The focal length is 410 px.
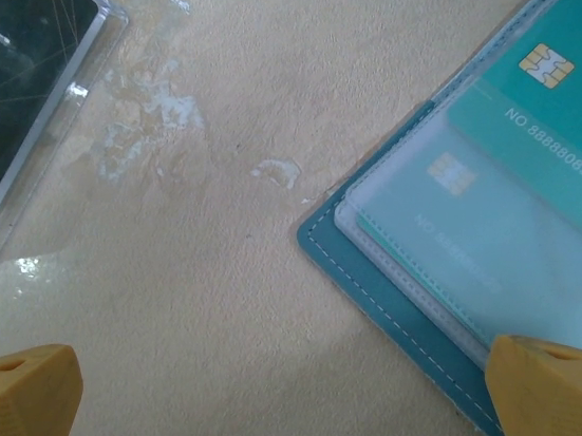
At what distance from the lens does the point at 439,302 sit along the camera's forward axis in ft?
0.354

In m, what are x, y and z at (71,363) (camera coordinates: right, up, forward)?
(-0.049, -0.033, 0.091)

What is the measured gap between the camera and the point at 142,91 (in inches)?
5.71

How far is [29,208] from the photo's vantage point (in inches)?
5.67

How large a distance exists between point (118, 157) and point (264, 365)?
8.6cm

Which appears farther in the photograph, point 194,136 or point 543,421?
point 194,136

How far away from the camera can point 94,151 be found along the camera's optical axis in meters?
0.144

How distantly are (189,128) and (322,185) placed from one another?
0.050 metres

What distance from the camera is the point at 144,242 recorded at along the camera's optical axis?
134mm

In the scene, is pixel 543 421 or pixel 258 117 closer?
pixel 543 421

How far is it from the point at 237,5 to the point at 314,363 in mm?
124

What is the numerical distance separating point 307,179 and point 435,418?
74 millimetres

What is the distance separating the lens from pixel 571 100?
0.109 meters

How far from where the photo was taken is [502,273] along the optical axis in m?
0.106

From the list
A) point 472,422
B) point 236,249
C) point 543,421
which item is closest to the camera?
point 543,421

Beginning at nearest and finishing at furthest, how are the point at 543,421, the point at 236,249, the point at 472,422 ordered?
the point at 543,421, the point at 472,422, the point at 236,249

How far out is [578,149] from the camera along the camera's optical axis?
4.19 inches

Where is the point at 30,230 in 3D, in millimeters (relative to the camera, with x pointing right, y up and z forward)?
(-93, -5, 142)

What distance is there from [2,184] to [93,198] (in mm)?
32

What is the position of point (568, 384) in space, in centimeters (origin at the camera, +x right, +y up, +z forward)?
(4.7, -2.8, 7.1)

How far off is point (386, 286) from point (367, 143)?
0.044 meters

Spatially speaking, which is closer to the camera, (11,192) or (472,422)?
(472,422)

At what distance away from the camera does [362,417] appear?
11.3cm
